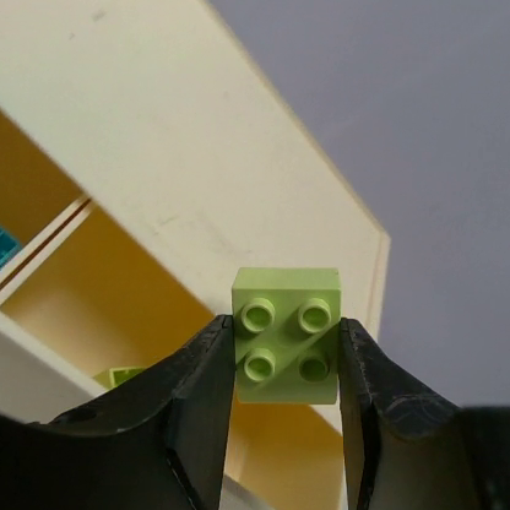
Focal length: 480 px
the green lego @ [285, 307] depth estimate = 0.14 m
